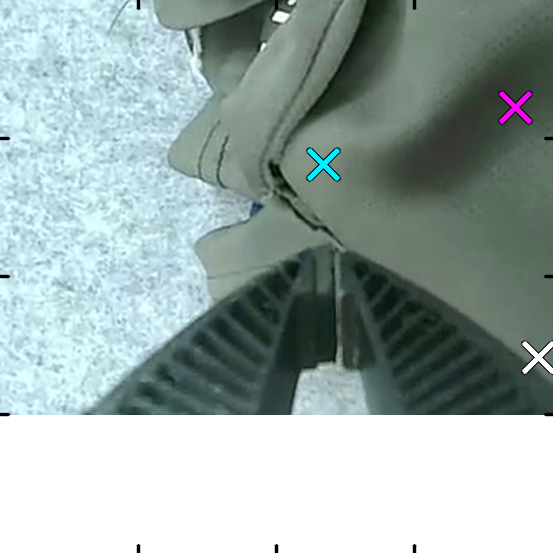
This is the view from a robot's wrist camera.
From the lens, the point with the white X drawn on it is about 14 centimetres away.
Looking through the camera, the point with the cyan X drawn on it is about 15 centimetres away.
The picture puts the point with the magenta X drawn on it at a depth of 13 centimetres.
